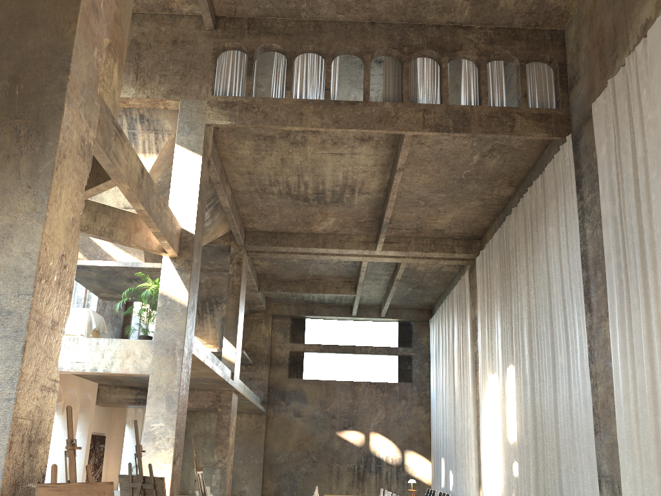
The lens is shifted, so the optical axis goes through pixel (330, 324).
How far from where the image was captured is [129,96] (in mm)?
12464

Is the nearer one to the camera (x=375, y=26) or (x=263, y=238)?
(x=375, y=26)

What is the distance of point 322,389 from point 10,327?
23.9m

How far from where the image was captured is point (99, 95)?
7.44 metres

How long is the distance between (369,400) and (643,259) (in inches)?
767

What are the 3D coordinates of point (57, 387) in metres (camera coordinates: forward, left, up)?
(4.74, 2.28, -0.53)

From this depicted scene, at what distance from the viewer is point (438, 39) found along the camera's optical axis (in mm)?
12898

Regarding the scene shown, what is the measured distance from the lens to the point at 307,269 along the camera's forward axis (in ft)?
76.5

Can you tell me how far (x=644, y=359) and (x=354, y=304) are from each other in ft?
58.6

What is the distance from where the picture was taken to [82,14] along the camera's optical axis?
16.2 ft

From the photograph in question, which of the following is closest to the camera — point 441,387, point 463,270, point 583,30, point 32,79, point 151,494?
point 32,79

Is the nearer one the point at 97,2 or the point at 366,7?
the point at 97,2

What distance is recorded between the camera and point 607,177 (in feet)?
33.7

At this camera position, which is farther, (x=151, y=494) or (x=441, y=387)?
(x=441, y=387)

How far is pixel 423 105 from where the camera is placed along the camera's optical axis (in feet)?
41.0

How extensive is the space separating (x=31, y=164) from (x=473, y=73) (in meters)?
11.2

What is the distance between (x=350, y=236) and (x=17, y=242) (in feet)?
51.4

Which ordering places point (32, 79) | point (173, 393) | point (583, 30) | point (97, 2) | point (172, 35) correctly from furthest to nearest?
point (172, 35) > point (583, 30) > point (173, 393) > point (97, 2) > point (32, 79)

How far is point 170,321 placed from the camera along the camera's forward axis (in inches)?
445

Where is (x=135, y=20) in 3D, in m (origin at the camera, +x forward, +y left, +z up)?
(12.93, 4.45, 6.93)

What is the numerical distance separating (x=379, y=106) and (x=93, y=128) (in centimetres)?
848

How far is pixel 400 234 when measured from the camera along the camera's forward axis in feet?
63.5

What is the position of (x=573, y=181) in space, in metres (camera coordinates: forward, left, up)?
(11.81, -5.06, 2.97)
